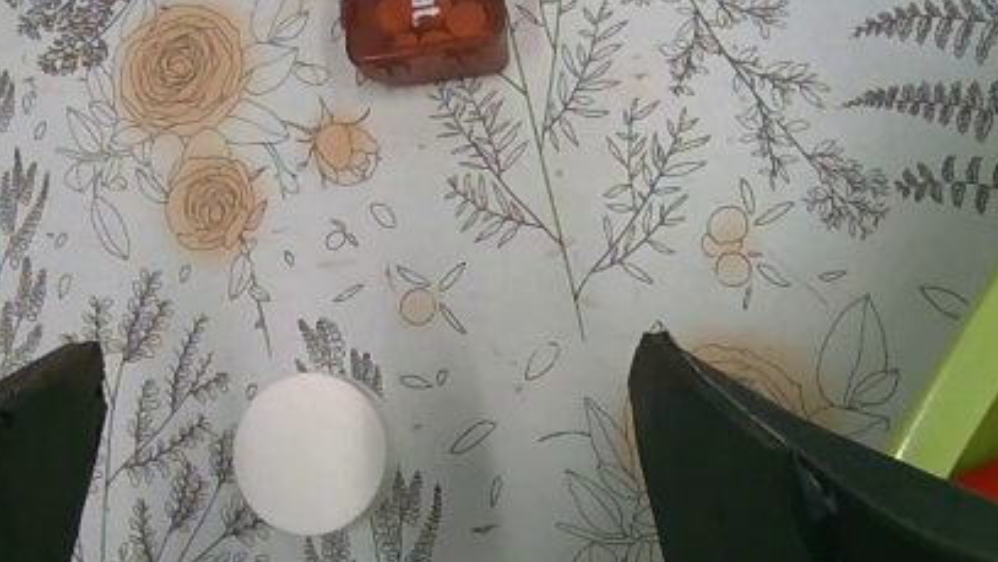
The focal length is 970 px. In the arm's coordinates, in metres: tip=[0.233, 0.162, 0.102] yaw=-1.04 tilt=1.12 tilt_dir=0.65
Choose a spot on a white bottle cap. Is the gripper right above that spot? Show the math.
White bottle cap: at (312, 447)
Spot straight below the gripper: (458, 405)
Offset right in the image: about -0.034 m
Offset up in the image: about -0.010 m
Image right, in the arm's axes = (cos(yaw), sin(yaw)) = (cos(-1.04), sin(-1.04)) = (0.506, -0.862)
Image up, in the arm's axes = (-sin(yaw), cos(yaw)) = (0.862, 0.506)
Move = offset right * image right + offset up * image up = -0.034 * (0.506, -0.862) + (-0.010) * (0.862, 0.506) = (-0.026, 0.024) m
New position = tip + move = (0.233, 0.162) + (-0.026, 0.024) = (0.207, 0.186) m
Distance to move = sqrt((-0.026)^2 + 0.024^2) = 0.035 m
Lined up (within 0.02 m)? 0.035 >= 0.02, so no
